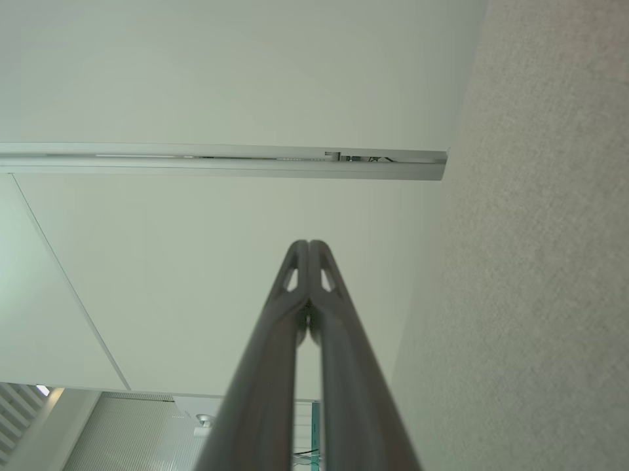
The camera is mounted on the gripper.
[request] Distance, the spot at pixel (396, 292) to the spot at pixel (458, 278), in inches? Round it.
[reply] Straight line: 24 in.
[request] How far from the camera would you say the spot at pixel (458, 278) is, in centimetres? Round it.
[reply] Approximately 33 cm.
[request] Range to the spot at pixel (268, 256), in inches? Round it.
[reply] The spot at pixel (268, 256) sits about 34 in away.
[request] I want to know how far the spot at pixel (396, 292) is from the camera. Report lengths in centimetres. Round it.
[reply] Somewhere near 92 cm.
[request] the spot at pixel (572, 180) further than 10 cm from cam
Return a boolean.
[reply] True
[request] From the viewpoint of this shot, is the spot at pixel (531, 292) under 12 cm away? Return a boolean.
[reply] False
